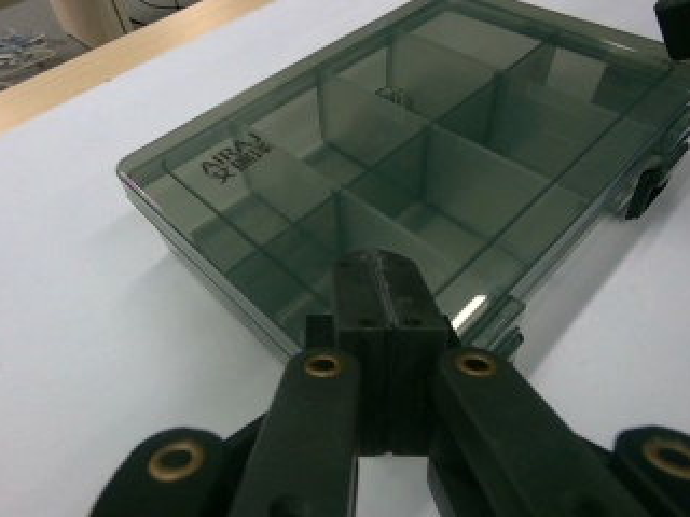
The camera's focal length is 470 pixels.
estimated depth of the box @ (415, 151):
18.2 centimetres
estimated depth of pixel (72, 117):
27.2 centimetres
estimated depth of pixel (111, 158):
24.7 centimetres
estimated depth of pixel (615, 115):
17.5 centimetres
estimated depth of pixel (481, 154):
16.9 centimetres
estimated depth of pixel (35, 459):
15.0 centimetres
